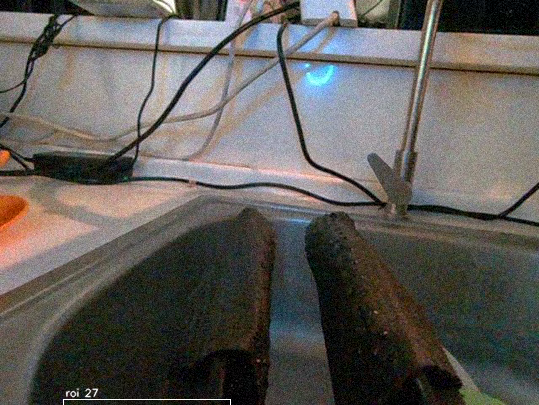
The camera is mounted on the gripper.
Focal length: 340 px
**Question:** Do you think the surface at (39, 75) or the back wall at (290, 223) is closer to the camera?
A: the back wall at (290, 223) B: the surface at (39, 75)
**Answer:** A

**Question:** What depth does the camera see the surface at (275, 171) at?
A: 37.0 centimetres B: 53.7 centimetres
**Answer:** B

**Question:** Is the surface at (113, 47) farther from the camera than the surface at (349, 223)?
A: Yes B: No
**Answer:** A

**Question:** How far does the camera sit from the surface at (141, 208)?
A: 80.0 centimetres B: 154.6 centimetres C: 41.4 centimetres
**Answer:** C

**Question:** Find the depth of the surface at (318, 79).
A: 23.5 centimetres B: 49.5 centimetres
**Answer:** B

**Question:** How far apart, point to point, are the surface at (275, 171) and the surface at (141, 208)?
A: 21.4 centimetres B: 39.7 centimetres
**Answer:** A

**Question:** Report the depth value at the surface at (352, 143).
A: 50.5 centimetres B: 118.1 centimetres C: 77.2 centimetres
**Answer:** A

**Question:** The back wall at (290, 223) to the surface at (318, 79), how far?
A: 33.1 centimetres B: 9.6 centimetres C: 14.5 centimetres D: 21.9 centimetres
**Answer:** D

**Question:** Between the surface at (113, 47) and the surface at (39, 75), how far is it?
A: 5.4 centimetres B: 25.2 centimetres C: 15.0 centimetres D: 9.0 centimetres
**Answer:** C

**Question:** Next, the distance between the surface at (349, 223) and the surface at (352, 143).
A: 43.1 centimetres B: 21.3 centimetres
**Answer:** A

